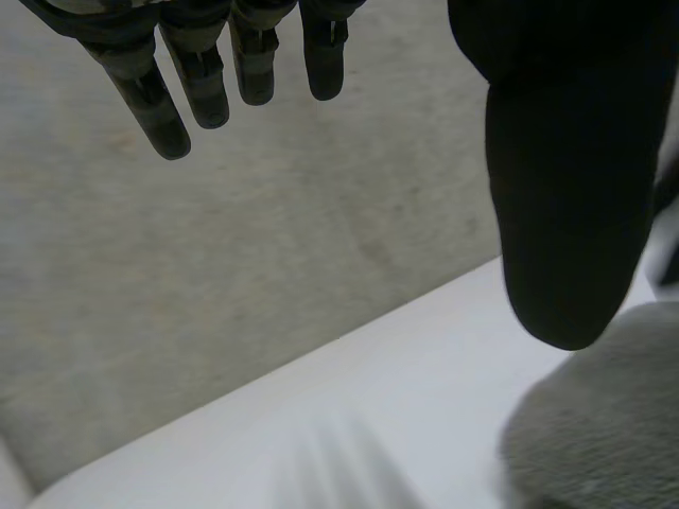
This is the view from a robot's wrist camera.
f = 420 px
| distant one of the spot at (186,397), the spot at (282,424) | The spot at (186,397). |
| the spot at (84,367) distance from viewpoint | 595mm. |
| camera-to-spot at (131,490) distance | 472mm. |
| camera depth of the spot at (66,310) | 586mm. |
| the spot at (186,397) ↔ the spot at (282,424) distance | 226mm. |
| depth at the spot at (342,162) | 665mm. |
